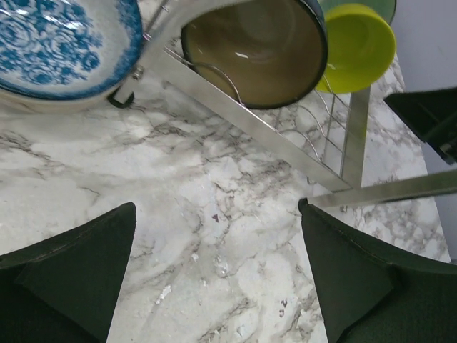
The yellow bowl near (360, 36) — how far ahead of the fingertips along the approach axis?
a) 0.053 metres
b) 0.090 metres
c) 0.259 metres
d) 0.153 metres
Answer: c
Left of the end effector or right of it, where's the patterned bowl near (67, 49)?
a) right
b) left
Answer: b
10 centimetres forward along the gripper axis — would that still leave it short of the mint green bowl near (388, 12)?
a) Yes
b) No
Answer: a
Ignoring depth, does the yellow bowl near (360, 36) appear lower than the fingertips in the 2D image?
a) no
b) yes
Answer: a
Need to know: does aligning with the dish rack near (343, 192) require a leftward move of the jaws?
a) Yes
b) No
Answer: b
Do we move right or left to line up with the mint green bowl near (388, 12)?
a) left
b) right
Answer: b
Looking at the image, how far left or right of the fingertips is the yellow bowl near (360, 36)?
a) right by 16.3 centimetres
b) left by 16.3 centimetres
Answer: a
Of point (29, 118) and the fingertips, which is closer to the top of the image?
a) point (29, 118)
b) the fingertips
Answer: a
